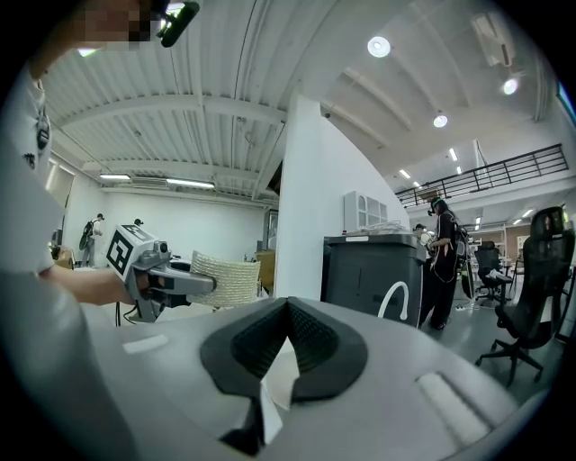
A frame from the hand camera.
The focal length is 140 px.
Which is nearer to the camera, would you say: point (x=310, y=281) or point (x=265, y=131)?
a) point (x=310, y=281)
b) point (x=265, y=131)
a
Looking at this photo, what's the depth of point (x=263, y=334)?
a) 0.016m
b) 0.071m
c) 0.150m
d) 0.033m
b
Taking depth into account, what's the distance between point (x=310, y=281) and point (x=352, y=127)?
a) 5.558m
b) 11.678m
c) 2.645m
a
From point (x=384, y=260), how far is point (x=211, y=328)?
a) 1.418m
b) 0.706m
c) 2.009m
d) 1.000m
b
Determine the additional camera distance of point (x=352, y=127) over point (x=354, y=202).
a) 3.987m
b) 2.011m
b
distance from camera to point (x=384, y=260)?
a) 0.297m
b) 0.160m
c) 0.086m
d) 0.553m
d
i need the depth for point (x=211, y=328)
a) 0.180m
b) 0.029m
c) 0.098m
d) 0.053m
d
Estimate how far point (x=354, y=202) lies from point (x=263, y=334) in the physical scene.
a) 2.162m
b) 8.252m
c) 4.223m
a
